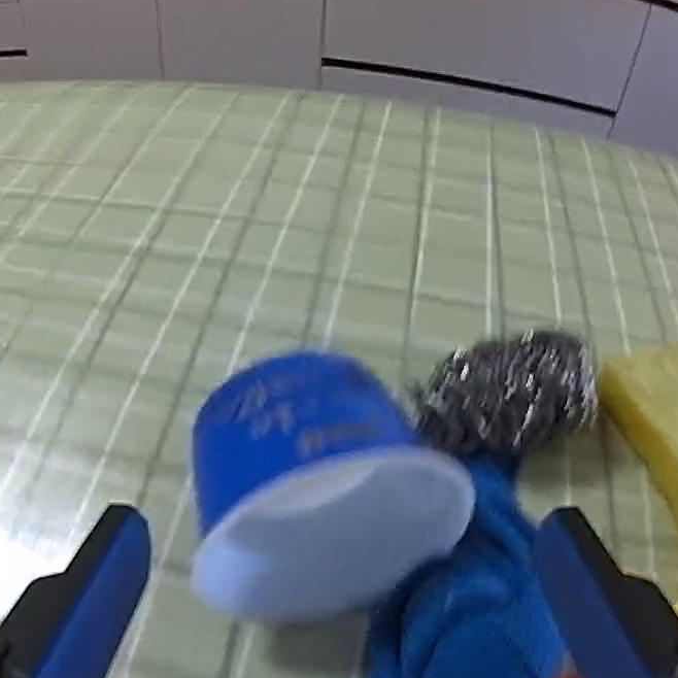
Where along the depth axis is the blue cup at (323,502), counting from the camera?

about 155 millimetres

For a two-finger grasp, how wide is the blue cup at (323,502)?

about 77 millimetres

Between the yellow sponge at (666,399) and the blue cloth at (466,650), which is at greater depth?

the yellow sponge

